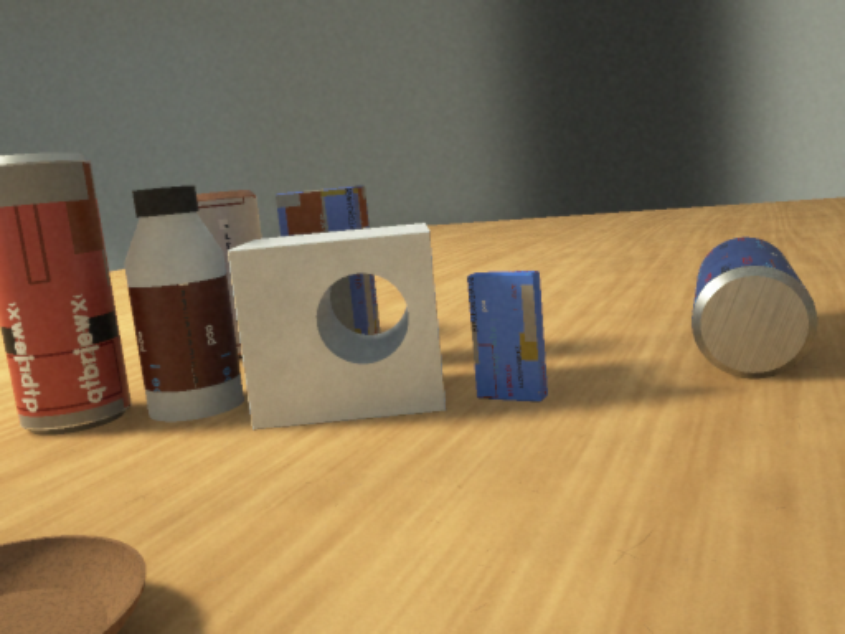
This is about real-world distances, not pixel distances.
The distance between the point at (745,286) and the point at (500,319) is 4 in.
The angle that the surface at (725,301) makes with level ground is 90 degrees.
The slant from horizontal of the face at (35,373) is 90 degrees.
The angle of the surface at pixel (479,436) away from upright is 90 degrees.
